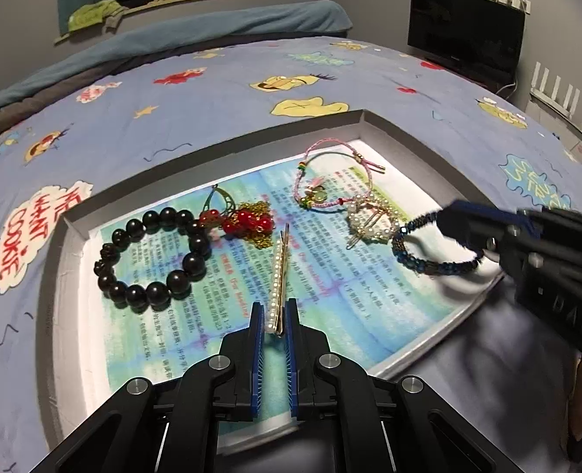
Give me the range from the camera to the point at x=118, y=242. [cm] 16.9
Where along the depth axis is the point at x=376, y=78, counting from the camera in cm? 44.9
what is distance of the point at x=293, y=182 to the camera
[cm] 21.4
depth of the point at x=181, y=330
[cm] 13.5
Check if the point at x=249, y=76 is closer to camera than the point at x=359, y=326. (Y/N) N.
